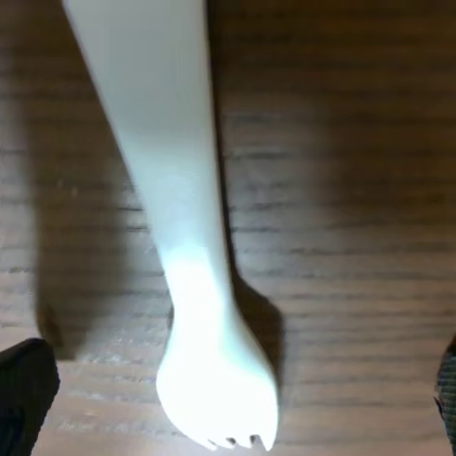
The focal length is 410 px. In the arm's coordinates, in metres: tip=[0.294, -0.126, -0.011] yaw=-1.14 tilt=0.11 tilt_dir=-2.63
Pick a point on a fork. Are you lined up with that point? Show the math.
Fork: pixel (185, 253)
Where the gripper would land: (243, 377)
Error right in the image ~ -0.011 m
Error up in the image ~ 0.033 m
Image right, in the arm's axes = (cos(yaw), sin(yaw)) = (cos(-1.14), sin(-1.14)) = (0.418, -0.909)
Image up, in the arm's axes = (-sin(yaw), cos(yaw)) = (0.909, 0.418)
Move = error right * image right + error up * image up = -0.011 * (0.418, -0.909) + 0.033 * (0.909, 0.418) = (0.025, 0.024) m
New position = tip + move = (0.294, -0.126) + (0.025, 0.024) = (0.319, -0.102) m
Distance to move = sqrt(0.025**2 + 0.024**2) = 0.035 m
Lined up (within 0.02 m)? 0.035 >= 0.02, so no
